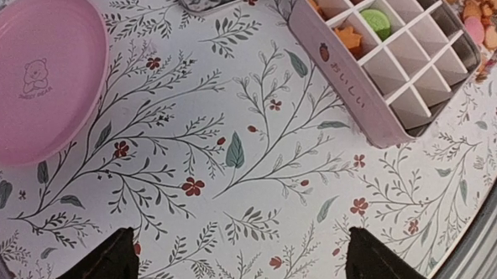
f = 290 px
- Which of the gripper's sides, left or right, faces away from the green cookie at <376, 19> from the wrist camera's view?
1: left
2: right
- 1
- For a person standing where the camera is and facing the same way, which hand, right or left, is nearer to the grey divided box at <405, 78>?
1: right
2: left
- 1
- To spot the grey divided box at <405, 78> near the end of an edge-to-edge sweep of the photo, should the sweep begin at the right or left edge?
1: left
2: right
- 1
